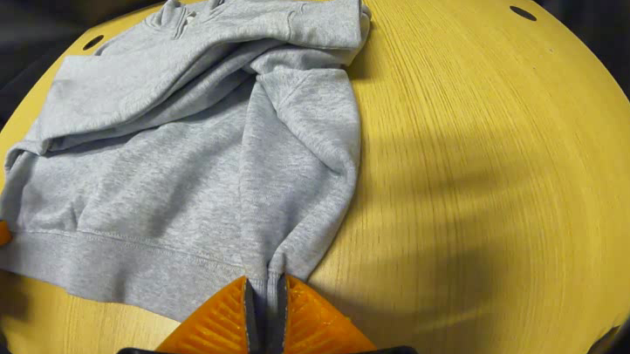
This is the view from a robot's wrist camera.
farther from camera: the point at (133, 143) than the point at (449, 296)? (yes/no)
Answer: yes
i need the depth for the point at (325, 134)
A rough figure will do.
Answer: The camera is 183 millimetres from the point at (325, 134).
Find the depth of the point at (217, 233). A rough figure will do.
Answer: Estimated at 164 millimetres.
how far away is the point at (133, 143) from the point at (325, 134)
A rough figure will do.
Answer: ~156 millimetres
